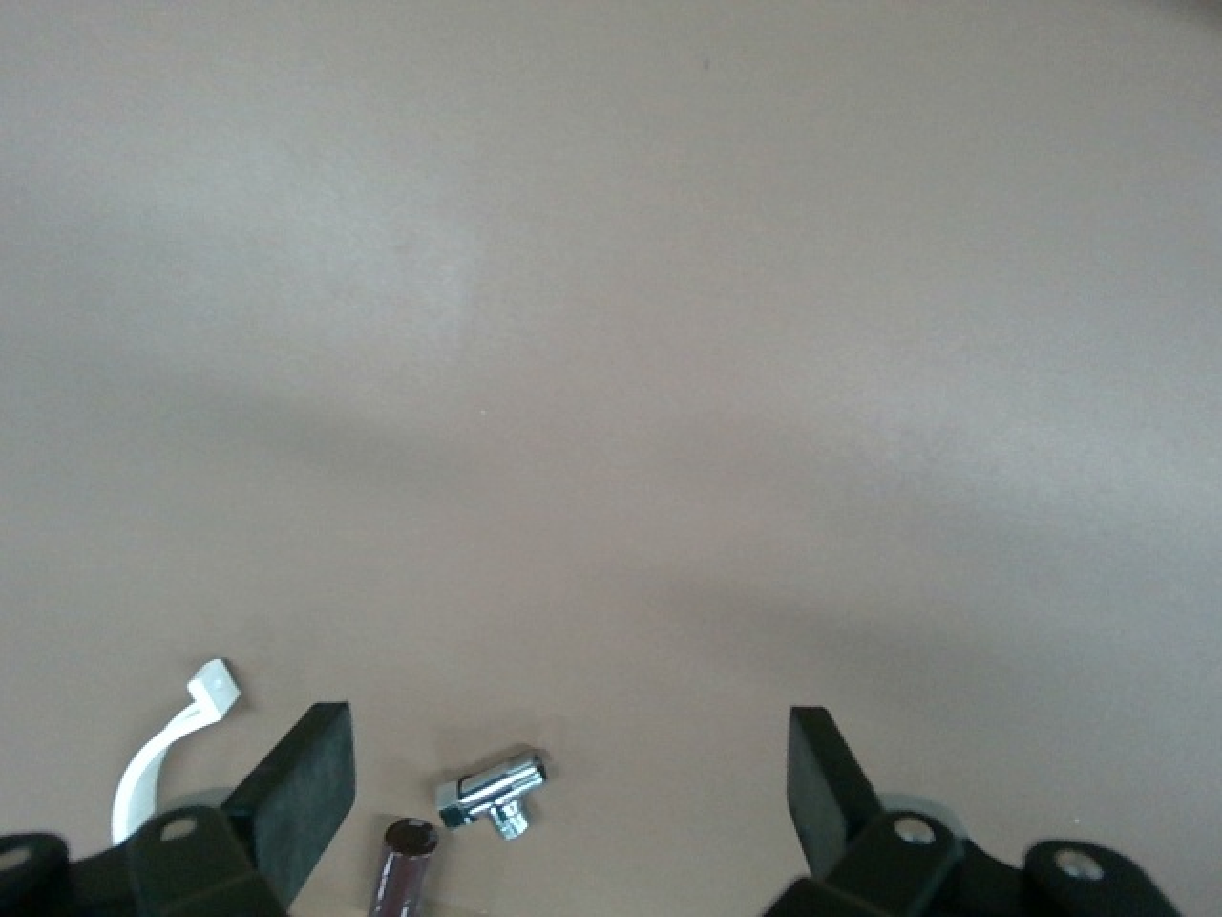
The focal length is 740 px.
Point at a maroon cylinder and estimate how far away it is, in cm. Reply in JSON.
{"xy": [409, 845], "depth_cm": 39.9}
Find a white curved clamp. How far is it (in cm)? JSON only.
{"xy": [214, 688], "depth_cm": 39.2}
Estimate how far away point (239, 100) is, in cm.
36.4
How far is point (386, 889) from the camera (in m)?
0.394
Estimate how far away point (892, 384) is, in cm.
37.8
